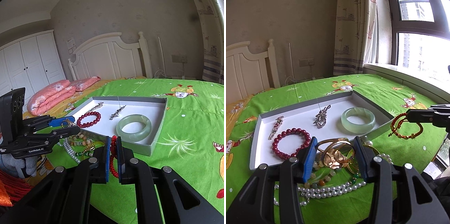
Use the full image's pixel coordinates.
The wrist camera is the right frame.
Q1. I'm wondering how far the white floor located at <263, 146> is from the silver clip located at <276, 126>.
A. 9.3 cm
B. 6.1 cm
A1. B. 6.1 cm

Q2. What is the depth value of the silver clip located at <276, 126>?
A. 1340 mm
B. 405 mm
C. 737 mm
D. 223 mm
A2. D. 223 mm

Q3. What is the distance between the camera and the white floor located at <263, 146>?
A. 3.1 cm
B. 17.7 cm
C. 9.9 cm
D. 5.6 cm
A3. B. 17.7 cm

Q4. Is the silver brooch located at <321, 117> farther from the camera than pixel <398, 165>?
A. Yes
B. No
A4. A. Yes

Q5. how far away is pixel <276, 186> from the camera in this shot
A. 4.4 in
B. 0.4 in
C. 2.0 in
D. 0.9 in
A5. A. 4.4 in

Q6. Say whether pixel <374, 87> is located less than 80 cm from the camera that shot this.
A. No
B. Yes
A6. B. Yes

